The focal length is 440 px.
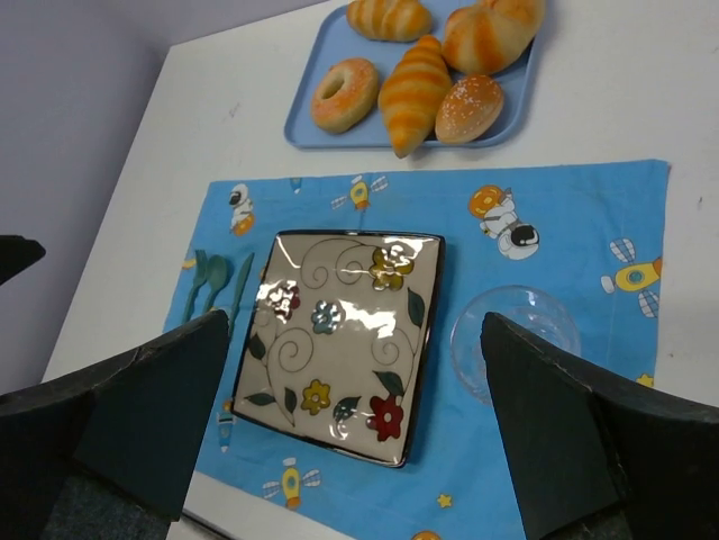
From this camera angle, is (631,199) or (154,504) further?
(631,199)

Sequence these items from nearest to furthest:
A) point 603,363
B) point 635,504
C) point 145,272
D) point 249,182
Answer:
1. point 635,504
2. point 603,363
3. point 249,182
4. point 145,272

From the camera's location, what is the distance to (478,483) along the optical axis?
350 mm

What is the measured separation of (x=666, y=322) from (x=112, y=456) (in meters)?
0.362

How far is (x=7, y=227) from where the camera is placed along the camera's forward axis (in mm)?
678

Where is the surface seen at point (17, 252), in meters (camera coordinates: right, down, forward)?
(-0.250, -0.011, 0.311)

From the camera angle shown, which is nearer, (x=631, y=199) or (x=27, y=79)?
(x=631, y=199)

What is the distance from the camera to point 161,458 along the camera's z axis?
10.4 centimetres

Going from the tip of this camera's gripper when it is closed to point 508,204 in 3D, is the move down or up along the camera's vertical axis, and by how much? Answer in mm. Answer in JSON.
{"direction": "up", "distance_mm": 78}

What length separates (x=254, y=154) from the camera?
2.007ft

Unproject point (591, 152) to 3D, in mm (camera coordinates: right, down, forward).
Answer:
(199, -103, 391)

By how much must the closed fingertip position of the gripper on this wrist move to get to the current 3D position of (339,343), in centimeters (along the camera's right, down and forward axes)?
(-2.3, 5.7, 29.2)

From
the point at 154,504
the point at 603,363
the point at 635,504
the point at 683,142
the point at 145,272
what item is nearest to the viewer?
the point at 635,504

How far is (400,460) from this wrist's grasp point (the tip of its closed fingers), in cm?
26.1

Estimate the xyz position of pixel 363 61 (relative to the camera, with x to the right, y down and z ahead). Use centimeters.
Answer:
(-0.6, -24.4, 52.1)

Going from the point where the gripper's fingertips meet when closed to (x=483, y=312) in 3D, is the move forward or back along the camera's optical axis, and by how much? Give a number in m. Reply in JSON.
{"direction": "forward", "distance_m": 0.224}

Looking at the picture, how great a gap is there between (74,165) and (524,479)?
2.858 ft

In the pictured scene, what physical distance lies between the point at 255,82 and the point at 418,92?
0.332m

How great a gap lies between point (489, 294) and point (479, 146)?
0.158 meters

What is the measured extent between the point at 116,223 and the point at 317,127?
16.23 inches

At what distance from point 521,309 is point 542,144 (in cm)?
16.4

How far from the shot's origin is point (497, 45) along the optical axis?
42.2 centimetres

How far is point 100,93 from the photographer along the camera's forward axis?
0.780 meters

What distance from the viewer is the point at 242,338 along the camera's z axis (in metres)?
0.515

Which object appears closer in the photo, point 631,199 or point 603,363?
point 603,363

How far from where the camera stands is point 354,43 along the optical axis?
22.77 inches

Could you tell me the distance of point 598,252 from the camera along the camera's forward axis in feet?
1.188
